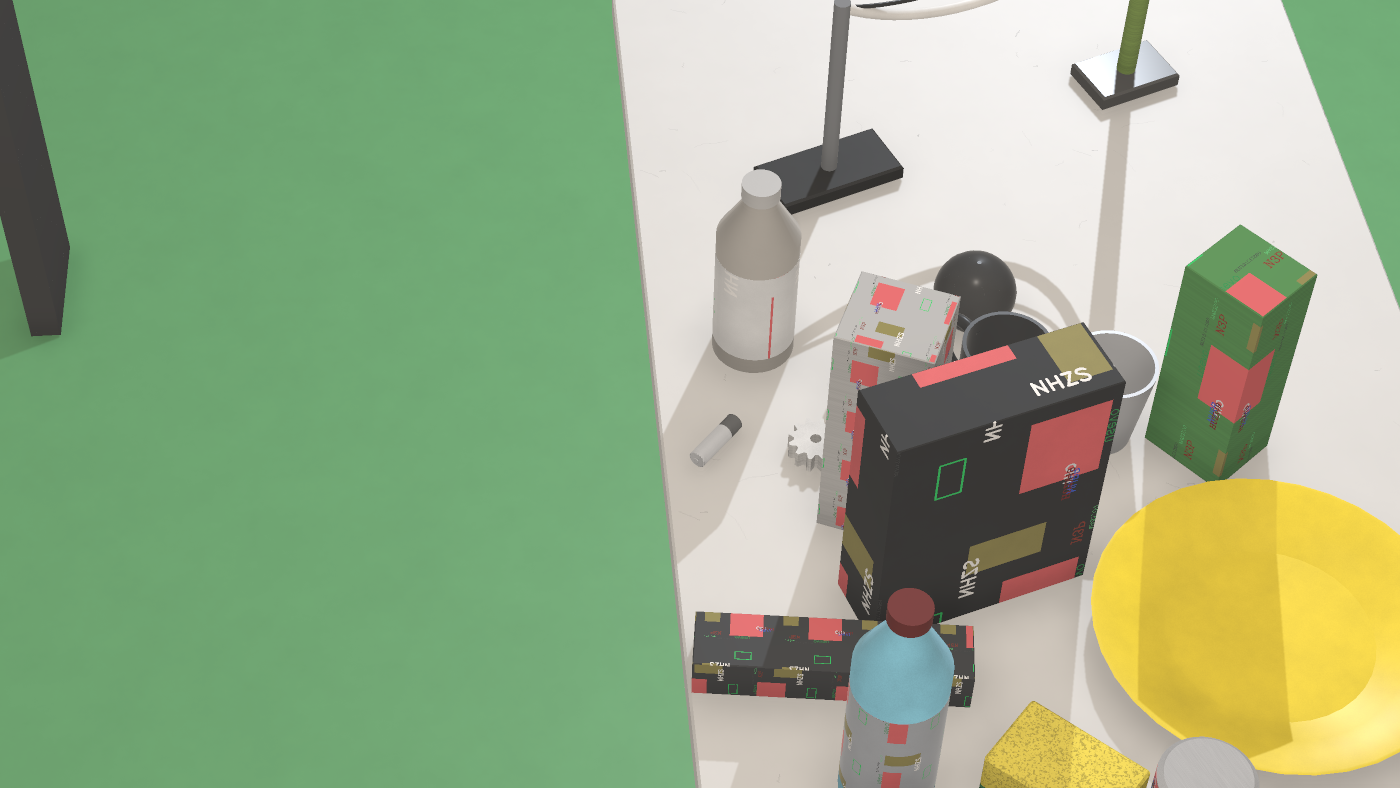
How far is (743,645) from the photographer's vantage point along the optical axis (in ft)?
5.809

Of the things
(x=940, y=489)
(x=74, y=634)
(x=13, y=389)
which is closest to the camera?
(x=940, y=489)

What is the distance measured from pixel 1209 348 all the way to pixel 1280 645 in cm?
22.2

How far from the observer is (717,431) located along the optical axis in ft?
6.338

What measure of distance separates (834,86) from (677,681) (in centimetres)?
100.9

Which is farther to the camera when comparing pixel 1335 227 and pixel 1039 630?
pixel 1335 227

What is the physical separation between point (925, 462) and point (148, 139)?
2.035 meters

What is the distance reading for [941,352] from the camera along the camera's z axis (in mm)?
1742

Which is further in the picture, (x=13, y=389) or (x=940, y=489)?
(x=13, y=389)

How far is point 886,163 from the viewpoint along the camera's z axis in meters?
2.136

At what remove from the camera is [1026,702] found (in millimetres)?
1787

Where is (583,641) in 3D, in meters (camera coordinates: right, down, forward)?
(-0.135, 0.287, 2.905)

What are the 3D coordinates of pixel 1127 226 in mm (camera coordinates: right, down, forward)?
(360, -141, 2113)

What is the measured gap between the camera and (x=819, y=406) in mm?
1970

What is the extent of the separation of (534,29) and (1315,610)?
2.032 metres

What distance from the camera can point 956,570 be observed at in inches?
70.44

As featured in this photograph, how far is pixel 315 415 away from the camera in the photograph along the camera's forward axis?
3.126m
